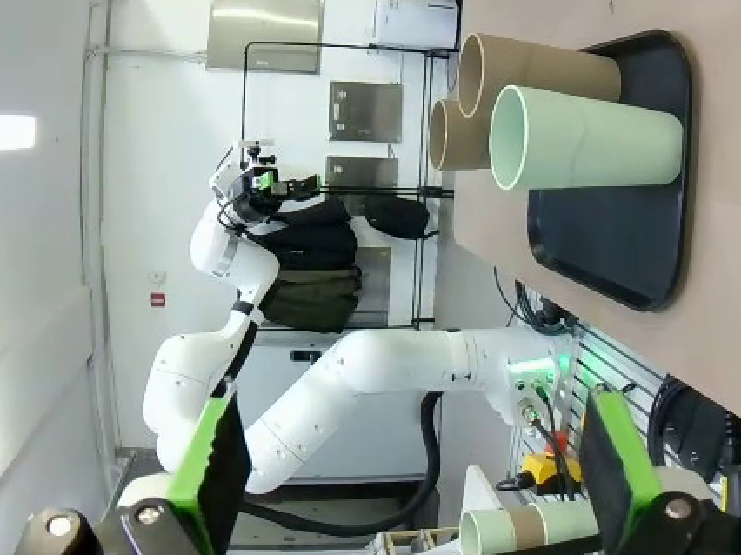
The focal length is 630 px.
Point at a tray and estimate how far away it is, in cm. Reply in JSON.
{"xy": [614, 240], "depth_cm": 63.6}
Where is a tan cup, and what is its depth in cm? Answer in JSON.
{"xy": [494, 63], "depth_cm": 57.4}
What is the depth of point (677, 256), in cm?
51.1
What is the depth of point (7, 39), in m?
2.589
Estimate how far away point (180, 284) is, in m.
4.266
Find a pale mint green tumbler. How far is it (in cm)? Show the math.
Pixel: (554, 141)
Edge pixels: (586, 98), (586, 187)
Size in the image = 187 - 98 = 89 px
True size: about 7.3 cm
Distance from the camera = focal length * true size / size in the image = 630 * 7.3 / 89 = 51.7 cm
